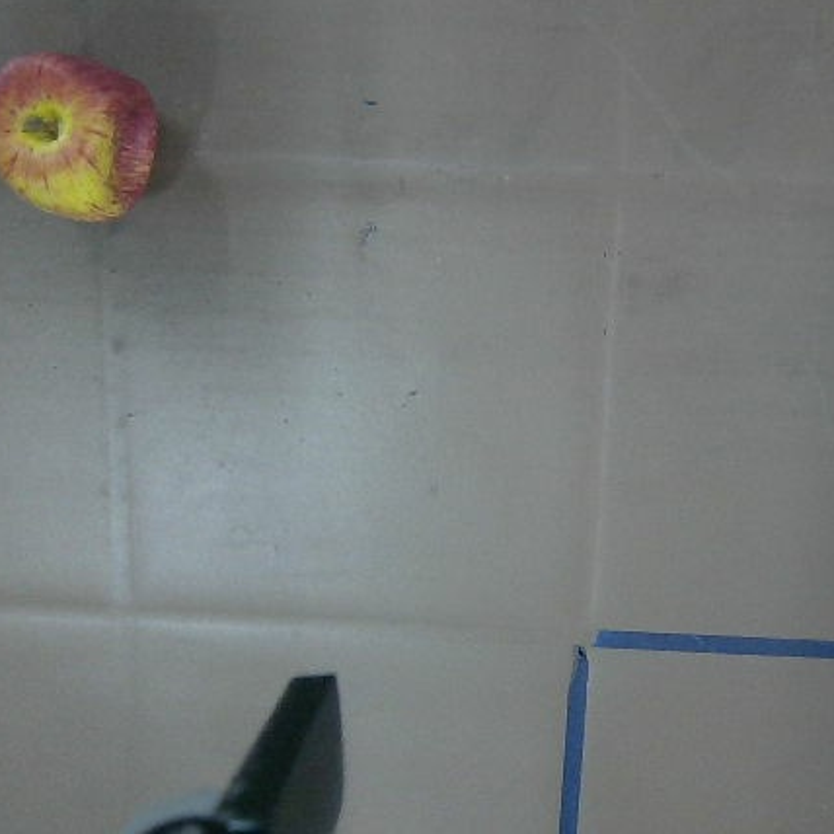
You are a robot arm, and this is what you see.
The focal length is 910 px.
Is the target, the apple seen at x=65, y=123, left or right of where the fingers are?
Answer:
Left
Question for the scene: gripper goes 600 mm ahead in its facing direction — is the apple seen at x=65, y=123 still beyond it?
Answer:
No
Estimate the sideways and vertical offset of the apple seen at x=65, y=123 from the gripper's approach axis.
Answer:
213 mm to the left; 137 mm up
